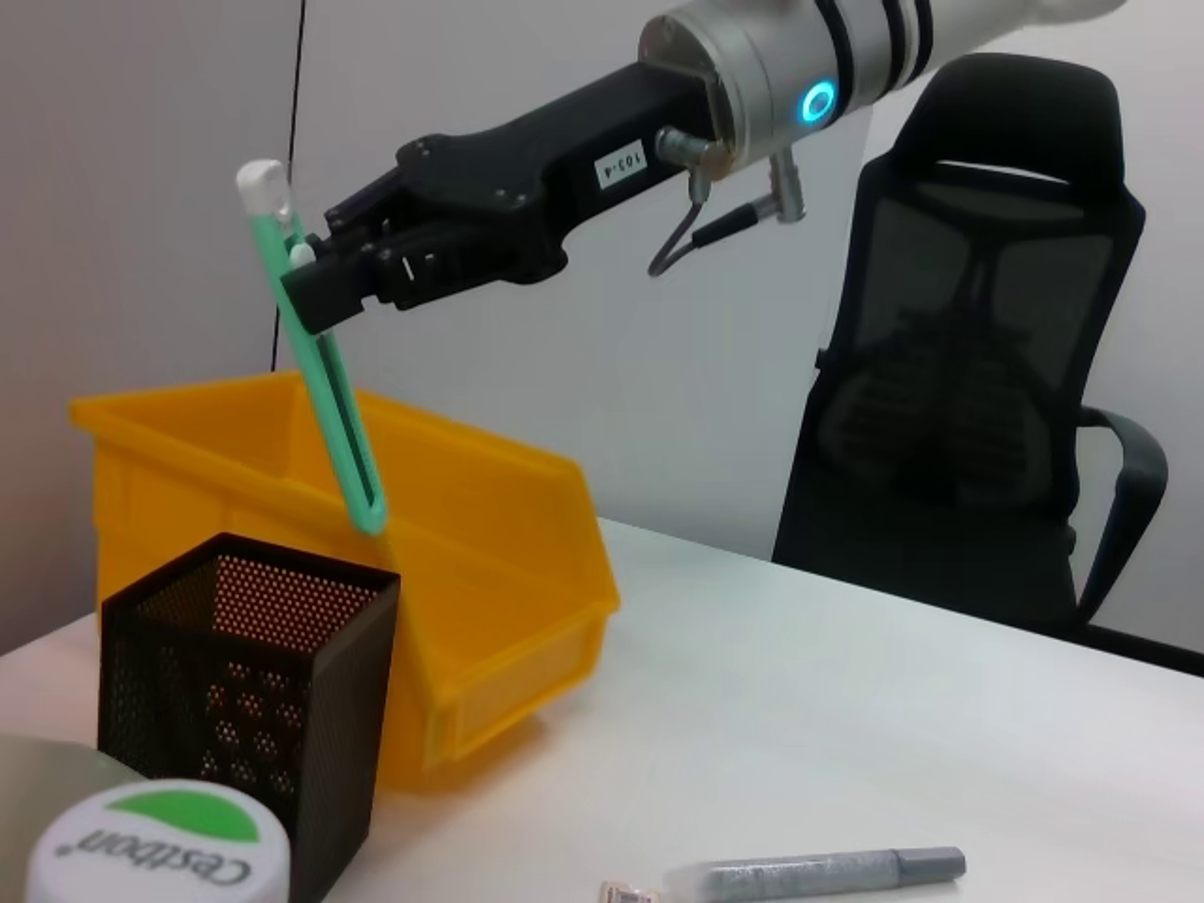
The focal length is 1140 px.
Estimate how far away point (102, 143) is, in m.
0.591
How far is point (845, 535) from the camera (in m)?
1.836
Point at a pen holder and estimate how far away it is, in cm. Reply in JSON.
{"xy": [245, 653], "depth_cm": 34.6}
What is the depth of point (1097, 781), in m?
0.574
